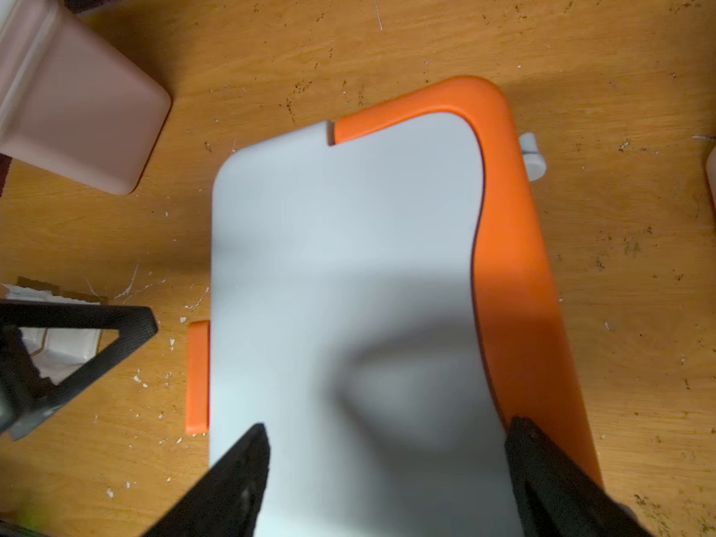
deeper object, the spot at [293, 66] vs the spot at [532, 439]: The spot at [293, 66].
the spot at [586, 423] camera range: 87 mm.
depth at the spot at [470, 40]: 293 mm.
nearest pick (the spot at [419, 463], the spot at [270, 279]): The spot at [419, 463].
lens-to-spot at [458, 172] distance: 113 mm.
